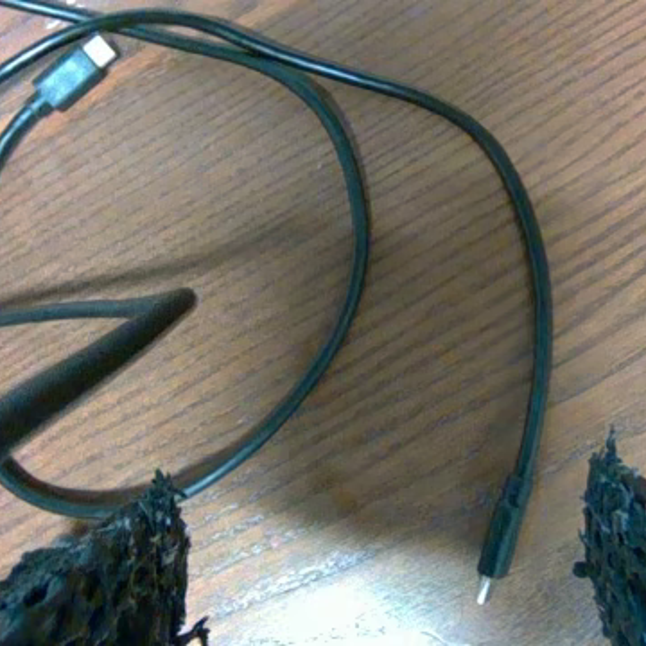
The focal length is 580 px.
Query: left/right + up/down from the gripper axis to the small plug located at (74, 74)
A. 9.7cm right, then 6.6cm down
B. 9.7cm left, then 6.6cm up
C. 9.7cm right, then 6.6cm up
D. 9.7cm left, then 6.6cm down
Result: B
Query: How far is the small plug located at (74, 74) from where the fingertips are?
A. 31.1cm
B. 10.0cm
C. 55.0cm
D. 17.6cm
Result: D
